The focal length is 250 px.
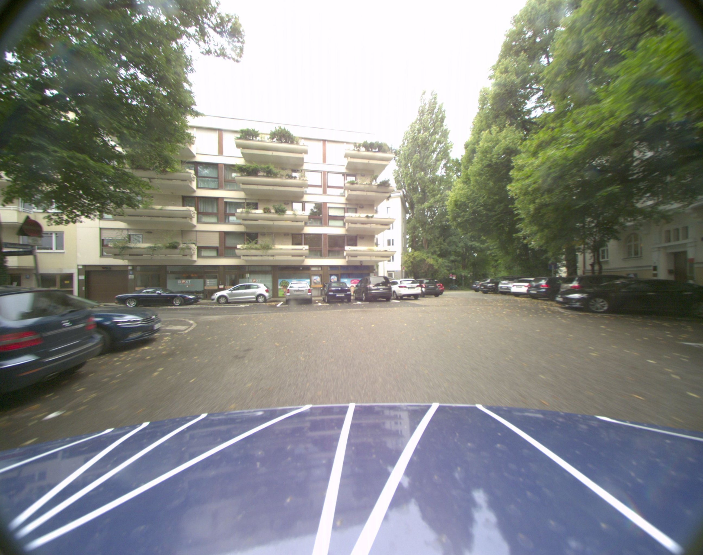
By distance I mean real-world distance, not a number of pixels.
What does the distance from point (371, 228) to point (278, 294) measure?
962 cm

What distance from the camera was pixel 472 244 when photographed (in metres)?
41.6

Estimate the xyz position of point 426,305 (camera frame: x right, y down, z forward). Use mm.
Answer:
(4226, 1423, 14137)

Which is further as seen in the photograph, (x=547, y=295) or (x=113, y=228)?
(x=113, y=228)

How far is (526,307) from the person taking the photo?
486 inches

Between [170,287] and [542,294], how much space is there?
26033 millimetres

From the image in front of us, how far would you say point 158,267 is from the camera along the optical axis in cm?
2001

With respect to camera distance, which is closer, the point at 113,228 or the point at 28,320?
the point at 28,320

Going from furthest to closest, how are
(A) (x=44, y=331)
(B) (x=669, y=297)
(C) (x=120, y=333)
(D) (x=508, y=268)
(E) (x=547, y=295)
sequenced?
(D) (x=508, y=268), (E) (x=547, y=295), (B) (x=669, y=297), (C) (x=120, y=333), (A) (x=44, y=331)

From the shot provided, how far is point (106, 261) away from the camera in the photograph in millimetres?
18295

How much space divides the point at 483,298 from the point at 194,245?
23.0 meters

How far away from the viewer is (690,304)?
9014 mm

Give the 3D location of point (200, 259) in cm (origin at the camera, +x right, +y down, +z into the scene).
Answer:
(-1207, -162, 1956)

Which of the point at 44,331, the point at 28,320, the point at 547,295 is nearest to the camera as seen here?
the point at 44,331

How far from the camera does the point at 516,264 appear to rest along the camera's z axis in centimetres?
2926

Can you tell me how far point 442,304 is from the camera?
14.2m

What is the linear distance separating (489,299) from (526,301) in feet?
7.20

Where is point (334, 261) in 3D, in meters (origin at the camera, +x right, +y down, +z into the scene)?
(-1.65, -1.60, 21.60)

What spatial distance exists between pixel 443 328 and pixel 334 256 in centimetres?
1541

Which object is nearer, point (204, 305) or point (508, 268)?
point (204, 305)

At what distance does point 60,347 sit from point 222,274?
17509 mm

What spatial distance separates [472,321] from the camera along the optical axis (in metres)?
8.64

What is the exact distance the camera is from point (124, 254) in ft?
56.0
